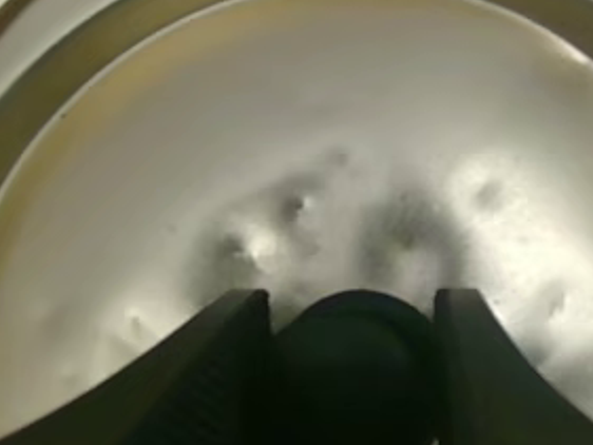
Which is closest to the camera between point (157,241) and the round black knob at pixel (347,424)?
Looks like the round black knob at pixel (347,424).
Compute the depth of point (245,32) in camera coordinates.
Looks like 0.142 m.
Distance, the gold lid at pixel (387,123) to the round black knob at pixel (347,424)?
Roughly 0.049 m.
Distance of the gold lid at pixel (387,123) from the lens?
Looks like 0.138 m.
